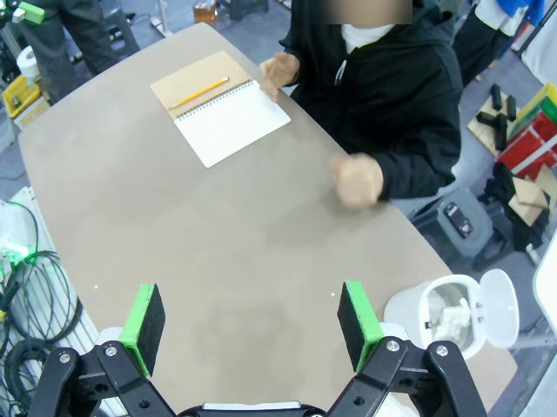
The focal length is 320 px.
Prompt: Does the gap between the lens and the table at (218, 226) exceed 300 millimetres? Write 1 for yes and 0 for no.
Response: 1

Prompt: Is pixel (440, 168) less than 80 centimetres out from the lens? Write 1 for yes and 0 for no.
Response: 1

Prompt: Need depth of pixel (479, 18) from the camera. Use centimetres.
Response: 114 centimetres

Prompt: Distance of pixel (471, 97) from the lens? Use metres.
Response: 2.00 metres

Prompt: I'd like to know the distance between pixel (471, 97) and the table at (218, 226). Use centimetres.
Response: 234 centimetres

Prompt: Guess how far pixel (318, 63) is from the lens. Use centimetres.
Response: 64 centimetres

